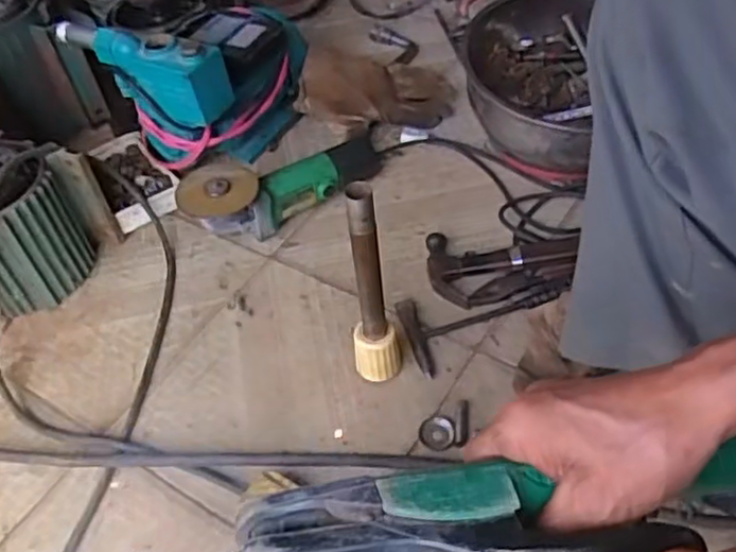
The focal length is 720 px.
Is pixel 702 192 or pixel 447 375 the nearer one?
pixel 702 192

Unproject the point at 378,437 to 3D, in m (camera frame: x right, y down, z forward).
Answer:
(0.010, 0.167, 0.737)

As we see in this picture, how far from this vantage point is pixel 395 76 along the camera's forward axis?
1.088m

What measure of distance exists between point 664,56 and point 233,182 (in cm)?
58.4

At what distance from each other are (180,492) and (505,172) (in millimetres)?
589

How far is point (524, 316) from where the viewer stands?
0.807 meters

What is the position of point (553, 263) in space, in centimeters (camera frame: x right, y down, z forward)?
(21.8, -1.4, 84.3)

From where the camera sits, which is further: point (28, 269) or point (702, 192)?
point (28, 269)

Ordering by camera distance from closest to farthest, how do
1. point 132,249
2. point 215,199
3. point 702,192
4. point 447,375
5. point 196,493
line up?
1. point 702,192
2. point 196,493
3. point 447,375
4. point 215,199
5. point 132,249

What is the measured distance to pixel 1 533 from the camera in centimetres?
70.9

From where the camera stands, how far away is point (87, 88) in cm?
108.9

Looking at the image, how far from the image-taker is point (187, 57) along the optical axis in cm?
83.9

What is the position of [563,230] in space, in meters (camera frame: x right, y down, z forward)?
(0.244, -0.056, 0.893)

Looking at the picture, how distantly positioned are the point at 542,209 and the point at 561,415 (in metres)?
0.630

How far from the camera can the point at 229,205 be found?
0.867m

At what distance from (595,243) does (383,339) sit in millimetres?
259

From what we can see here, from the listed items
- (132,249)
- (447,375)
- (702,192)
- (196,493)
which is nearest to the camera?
(702,192)

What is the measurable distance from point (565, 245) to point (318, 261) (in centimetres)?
30.3

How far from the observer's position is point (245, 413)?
76.7cm

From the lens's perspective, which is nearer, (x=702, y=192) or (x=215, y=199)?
(x=702, y=192)

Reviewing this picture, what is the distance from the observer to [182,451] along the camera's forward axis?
0.732 m

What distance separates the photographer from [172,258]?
93.3 centimetres

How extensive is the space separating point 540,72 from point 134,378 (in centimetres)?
70.7
